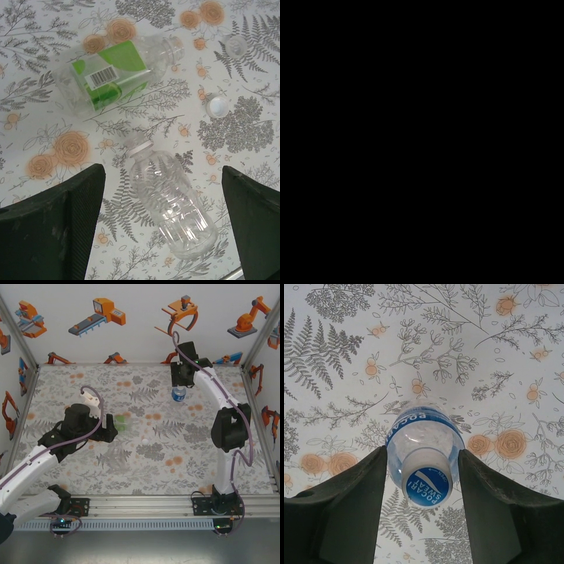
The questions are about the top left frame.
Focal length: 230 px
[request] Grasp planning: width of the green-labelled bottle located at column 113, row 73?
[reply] 5.9 cm.
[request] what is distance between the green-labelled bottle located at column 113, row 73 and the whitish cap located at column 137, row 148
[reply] 8.9 cm.
